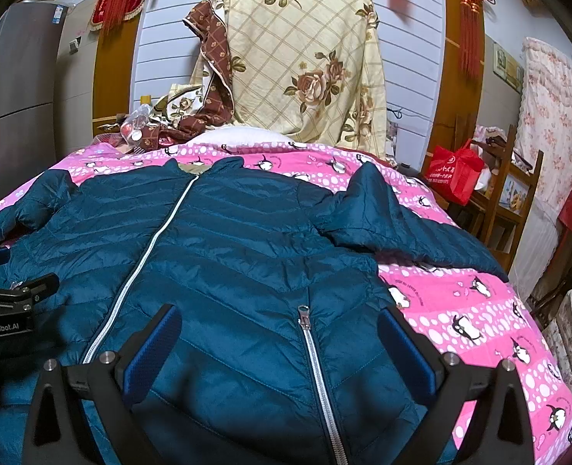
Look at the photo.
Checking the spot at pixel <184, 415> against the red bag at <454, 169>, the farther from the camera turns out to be the red bag at <454, 169>.
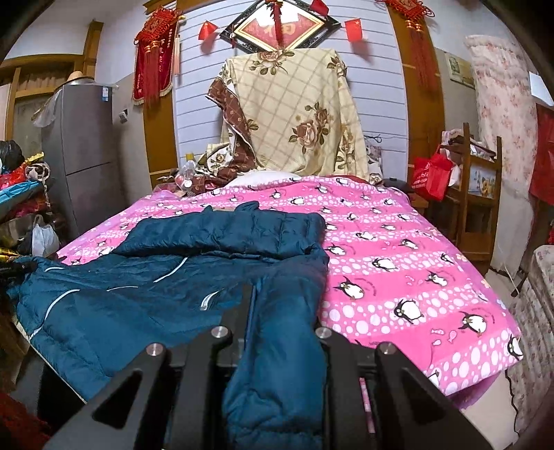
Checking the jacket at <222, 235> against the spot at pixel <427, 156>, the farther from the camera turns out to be the spot at pixel <427, 156>.
